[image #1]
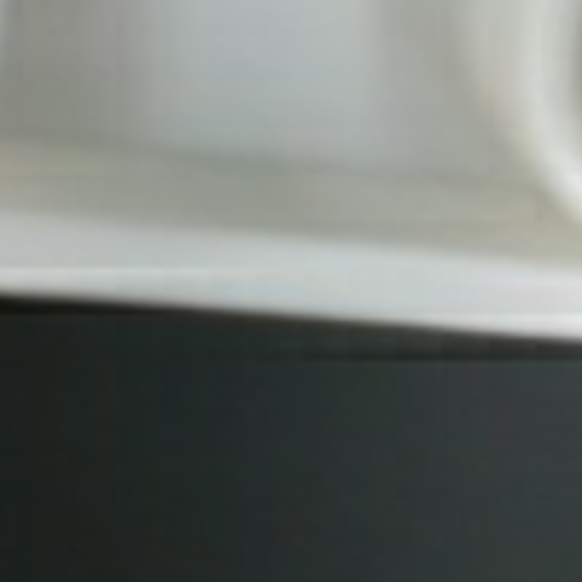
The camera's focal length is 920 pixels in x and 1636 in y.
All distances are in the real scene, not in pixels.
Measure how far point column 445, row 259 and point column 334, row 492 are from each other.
3.6 cm
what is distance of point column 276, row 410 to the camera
17.8 cm
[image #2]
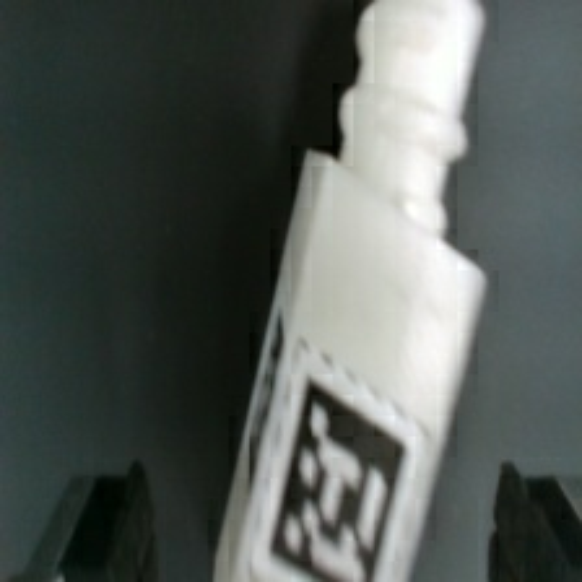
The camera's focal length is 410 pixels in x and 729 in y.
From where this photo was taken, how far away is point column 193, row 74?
9.4 cm
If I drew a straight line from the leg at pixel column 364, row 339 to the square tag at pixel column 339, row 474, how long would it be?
1.5 cm
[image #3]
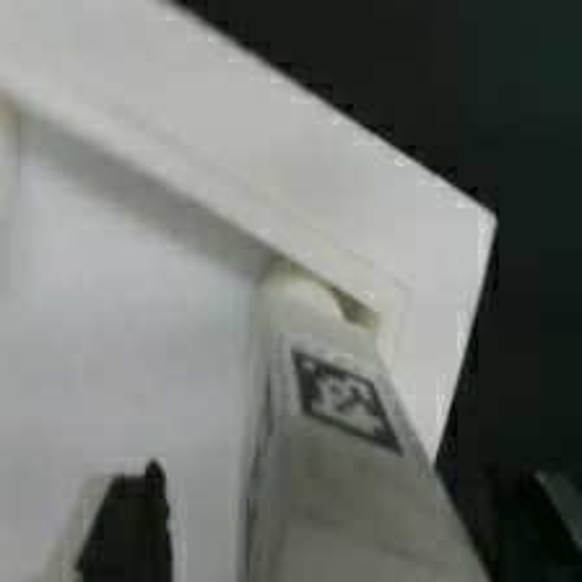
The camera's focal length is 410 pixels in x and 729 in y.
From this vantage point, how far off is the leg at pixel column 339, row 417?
7.1 cm
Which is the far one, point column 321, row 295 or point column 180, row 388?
Point column 180, row 388
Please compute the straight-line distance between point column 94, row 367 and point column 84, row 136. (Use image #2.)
3.0 cm
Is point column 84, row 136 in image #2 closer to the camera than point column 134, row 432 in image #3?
Yes
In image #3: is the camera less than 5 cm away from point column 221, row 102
No
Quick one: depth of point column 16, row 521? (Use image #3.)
15.5 cm
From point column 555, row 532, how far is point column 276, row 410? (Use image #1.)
6.1 cm
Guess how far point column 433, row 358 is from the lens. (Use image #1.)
18.3 cm
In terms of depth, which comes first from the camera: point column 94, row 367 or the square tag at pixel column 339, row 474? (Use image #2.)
The square tag at pixel column 339, row 474
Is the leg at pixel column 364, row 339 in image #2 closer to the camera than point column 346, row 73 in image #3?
Yes
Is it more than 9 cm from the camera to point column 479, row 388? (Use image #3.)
Yes
